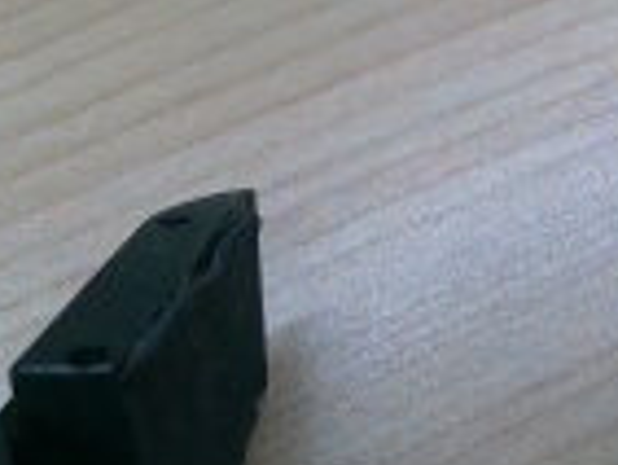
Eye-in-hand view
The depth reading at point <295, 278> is 115mm.
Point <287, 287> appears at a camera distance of 114mm.
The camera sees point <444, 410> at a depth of 104mm.
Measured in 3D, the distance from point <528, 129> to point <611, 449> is 43mm.
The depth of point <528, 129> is 121mm.
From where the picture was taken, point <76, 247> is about 120mm away.
